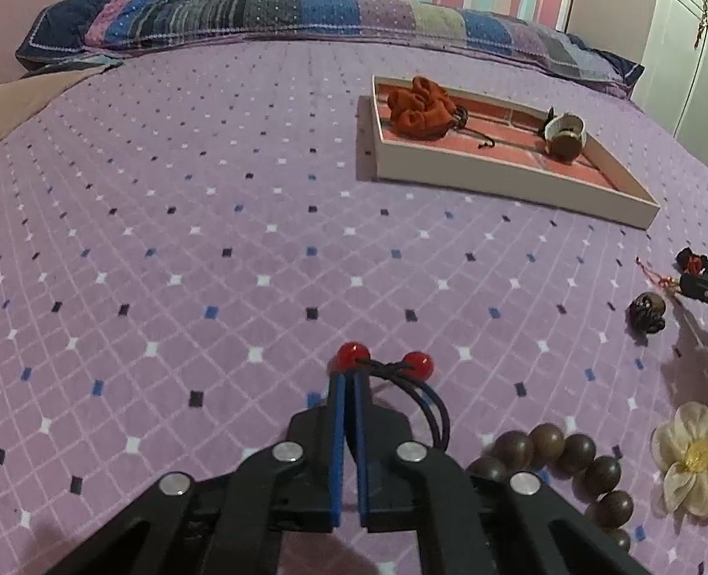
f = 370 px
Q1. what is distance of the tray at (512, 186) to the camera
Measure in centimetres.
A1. Maybe 30.0 centimetres.

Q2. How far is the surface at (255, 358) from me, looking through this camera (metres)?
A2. 0.168 metres.

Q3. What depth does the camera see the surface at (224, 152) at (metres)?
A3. About 0.319 metres from the camera.

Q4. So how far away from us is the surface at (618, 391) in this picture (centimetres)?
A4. Approximately 17.2 centimetres.

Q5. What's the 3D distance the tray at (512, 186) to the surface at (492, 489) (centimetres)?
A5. Somewhere around 29.5 centimetres.

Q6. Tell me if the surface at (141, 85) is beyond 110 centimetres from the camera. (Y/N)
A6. N.

